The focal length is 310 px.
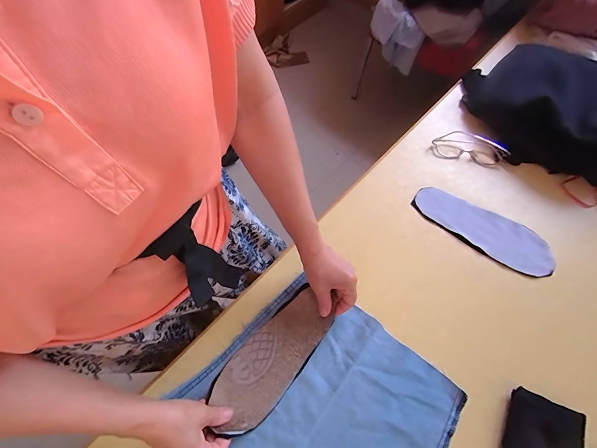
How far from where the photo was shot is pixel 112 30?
0.471 feet

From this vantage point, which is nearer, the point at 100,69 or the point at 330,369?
the point at 100,69

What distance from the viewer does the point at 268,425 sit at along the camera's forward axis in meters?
0.40

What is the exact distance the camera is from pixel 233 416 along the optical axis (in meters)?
0.40

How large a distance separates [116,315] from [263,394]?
0.735 feet

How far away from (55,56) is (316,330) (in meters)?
0.40

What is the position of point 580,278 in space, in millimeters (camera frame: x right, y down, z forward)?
(428, 83, 467)

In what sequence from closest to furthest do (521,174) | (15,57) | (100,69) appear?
(15,57)
(100,69)
(521,174)

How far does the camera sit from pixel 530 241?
1.614 feet

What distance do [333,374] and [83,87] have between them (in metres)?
0.42

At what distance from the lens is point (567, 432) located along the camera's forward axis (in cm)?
38.2

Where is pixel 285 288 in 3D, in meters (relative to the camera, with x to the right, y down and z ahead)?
(-0.019, 0.100, 0.475)

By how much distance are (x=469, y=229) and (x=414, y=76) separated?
0.82 metres

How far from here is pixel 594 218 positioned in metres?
0.52

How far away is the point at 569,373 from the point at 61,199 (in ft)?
1.96

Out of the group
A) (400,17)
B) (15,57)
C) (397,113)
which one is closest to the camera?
(15,57)

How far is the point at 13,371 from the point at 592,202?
0.81 metres

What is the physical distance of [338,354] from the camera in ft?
1.42

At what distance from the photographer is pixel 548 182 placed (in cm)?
53.9

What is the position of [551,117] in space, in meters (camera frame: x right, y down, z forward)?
(0.421, -0.177, 0.512)

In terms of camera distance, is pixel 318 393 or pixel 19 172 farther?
pixel 318 393

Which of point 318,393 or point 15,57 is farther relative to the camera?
point 318,393

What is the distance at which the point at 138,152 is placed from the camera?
0.584ft
